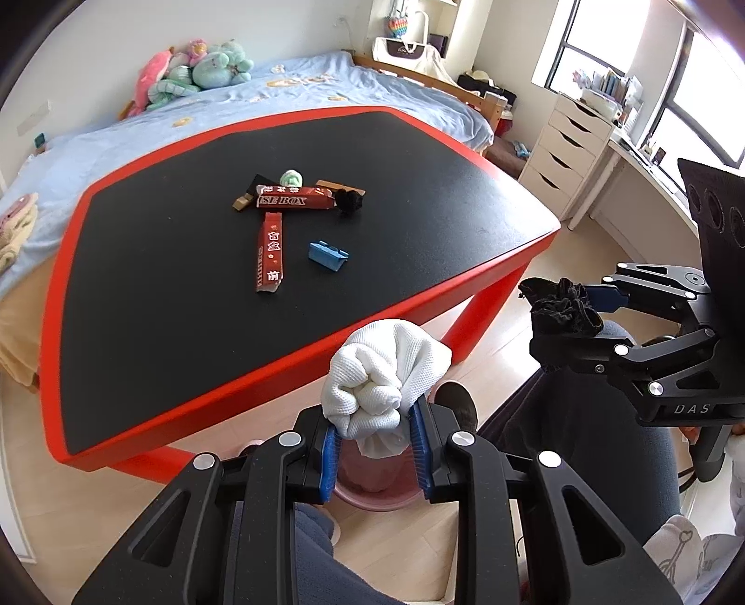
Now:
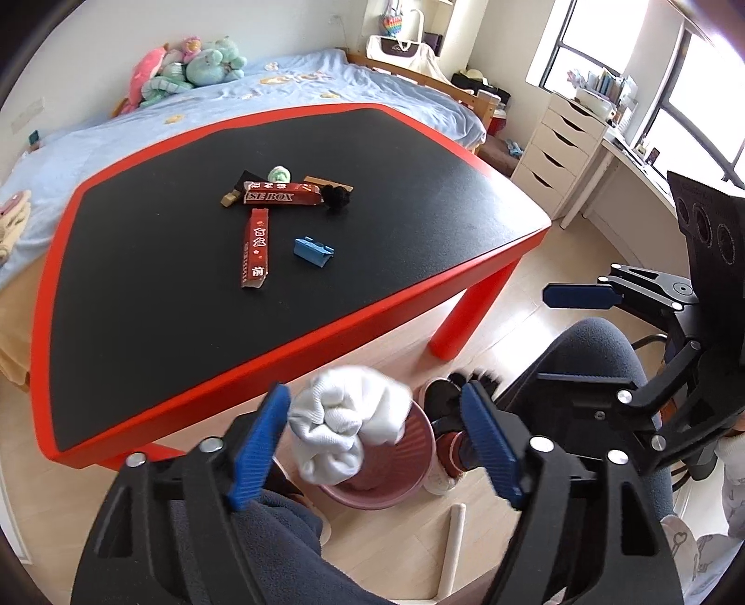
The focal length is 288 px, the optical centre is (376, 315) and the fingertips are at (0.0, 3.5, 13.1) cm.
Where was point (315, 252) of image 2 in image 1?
[330, 256]
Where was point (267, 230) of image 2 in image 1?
[281, 234]
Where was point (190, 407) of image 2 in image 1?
[202, 412]
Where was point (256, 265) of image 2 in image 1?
[271, 270]
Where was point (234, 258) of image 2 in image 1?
[247, 262]
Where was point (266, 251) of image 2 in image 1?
[281, 255]
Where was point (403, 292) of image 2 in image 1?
[417, 296]
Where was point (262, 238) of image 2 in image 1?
[276, 242]
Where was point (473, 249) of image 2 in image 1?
[485, 253]
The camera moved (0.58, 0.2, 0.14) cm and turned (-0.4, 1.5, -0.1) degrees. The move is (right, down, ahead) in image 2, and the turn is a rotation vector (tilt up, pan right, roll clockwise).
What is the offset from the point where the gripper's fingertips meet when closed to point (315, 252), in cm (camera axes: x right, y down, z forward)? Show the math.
Same point in image 1: (330, 256)
Lens distortion: small
Without the rotation = (330, 256) rotated by (0.4, -1.5, 0.1) degrees = (322, 254)
Disparity in x = 322 - 315 = 7 px, too small to triangulate
Depth by eye ≈ 24.2 cm
Right of the camera ≈ -5.3 cm
Down from the camera ≈ -5.6 cm
From the fingertips = (right, down, depth) - fingertips = (-5.3, -5.6, 24.2) - (0.0, 3.5, 13.1) = (-5.3, -9.1, 11.1) cm
Between the fingers? no
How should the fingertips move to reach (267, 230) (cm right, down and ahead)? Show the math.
Same point in image 1: (281, 234)
Lens distortion: small
Without the rotation = (281, 234) rotated by (0.4, -1.5, 0.1) degrees = (273, 231)
Disparity in x = 273 - 267 = 6 px, too small to triangulate
Depth by eye ≈ 24.3 cm
Right of the camera ≈ -10.0 cm
Down from the camera ≈ -7.9 cm
From the fingertips = (right, down, depth) - fingertips = (-10.0, -7.9, 24.3) - (0.0, 3.5, 13.1) = (-10.0, -11.4, 11.2) cm
Between the fingers? no
